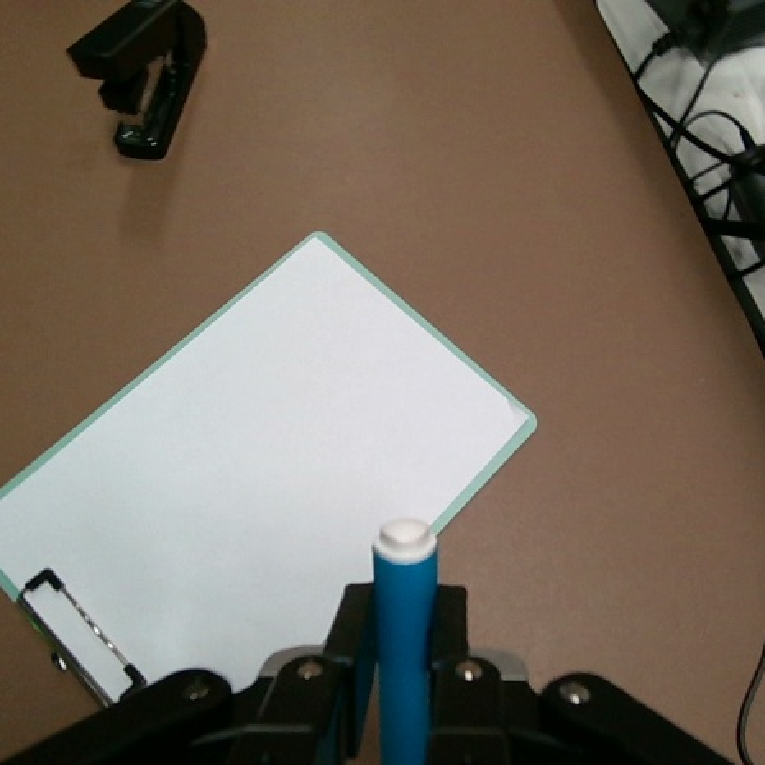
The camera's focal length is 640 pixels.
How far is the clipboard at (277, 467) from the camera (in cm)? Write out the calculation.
True size ~ 30.6 cm
Edge pixels: (56, 649), (439, 334)
Size in pixels = sqrt((439 - 56)**2 + (649 - 334)**2) = 496 px
Distance = focal length * true size / size in pixels = 640 * 30.6 / 496 = 39.5 cm
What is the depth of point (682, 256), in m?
0.486
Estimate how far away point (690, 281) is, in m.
0.479
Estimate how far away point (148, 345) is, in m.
0.442
